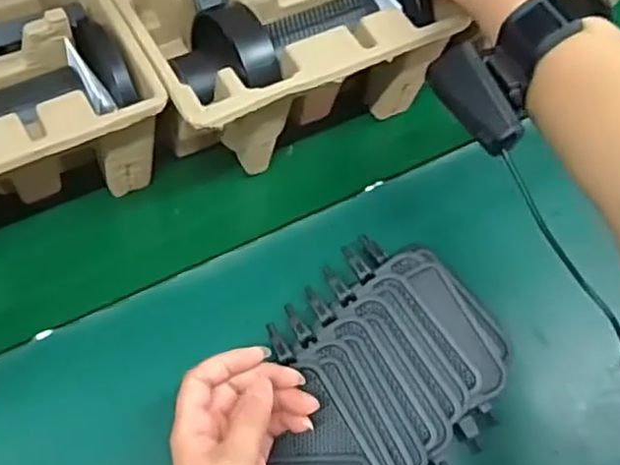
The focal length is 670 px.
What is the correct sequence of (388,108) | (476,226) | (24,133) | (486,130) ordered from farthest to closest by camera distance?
(388,108) → (476,226) → (486,130) → (24,133)

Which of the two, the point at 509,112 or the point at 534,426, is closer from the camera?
the point at 509,112

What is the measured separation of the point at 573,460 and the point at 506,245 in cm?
15.6

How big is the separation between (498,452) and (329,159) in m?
0.279

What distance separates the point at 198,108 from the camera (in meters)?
0.425

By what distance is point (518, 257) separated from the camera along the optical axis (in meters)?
0.509

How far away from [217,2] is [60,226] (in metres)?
0.211

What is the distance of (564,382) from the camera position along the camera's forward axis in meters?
0.488

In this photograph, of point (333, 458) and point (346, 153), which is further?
point (346, 153)

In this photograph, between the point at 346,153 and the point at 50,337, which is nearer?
the point at 50,337

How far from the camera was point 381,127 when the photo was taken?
0.603 metres

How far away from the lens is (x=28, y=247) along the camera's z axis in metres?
0.518

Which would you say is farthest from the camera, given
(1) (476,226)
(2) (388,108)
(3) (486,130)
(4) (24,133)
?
(2) (388,108)

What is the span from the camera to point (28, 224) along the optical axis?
51.2cm

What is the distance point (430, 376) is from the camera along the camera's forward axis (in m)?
0.439

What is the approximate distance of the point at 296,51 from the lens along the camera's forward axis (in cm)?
46.2

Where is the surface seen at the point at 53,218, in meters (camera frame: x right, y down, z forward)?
(-0.205, -0.012, 0.518)

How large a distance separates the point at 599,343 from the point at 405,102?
0.238 metres

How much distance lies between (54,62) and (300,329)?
0.847ft

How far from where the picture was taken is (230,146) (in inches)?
20.84

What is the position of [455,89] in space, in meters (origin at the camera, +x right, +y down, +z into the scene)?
(0.091, -0.090, 0.449)

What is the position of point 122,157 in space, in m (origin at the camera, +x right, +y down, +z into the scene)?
(-0.134, -0.054, 0.469)

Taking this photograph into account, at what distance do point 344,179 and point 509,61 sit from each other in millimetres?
209
